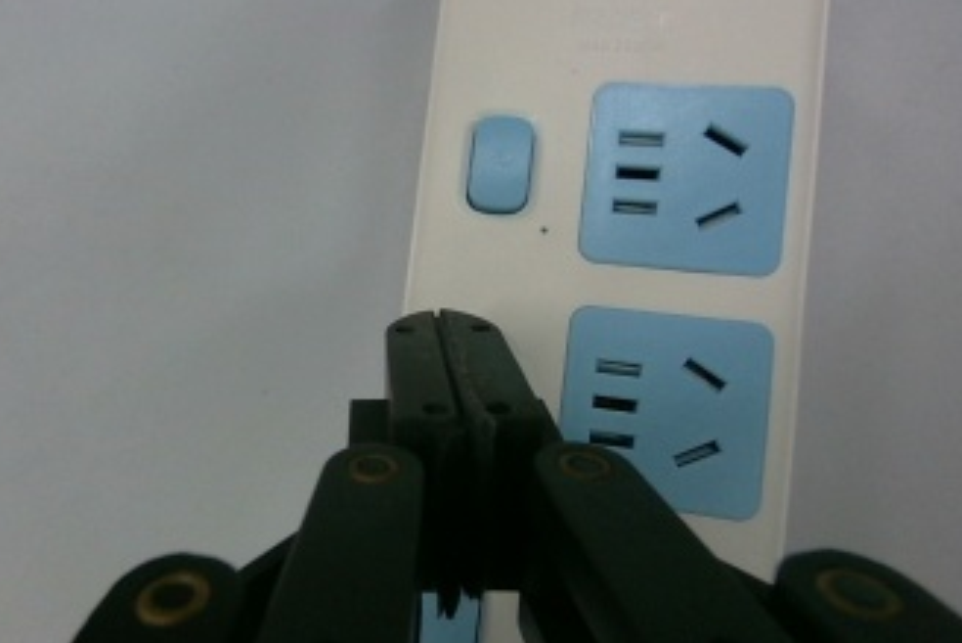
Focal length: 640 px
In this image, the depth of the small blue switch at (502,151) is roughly 12 cm.
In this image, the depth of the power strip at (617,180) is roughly 12 cm.
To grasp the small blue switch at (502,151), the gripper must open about 1 cm.
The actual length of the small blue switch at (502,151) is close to 2 cm.
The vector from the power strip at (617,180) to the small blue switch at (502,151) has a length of 2 cm.
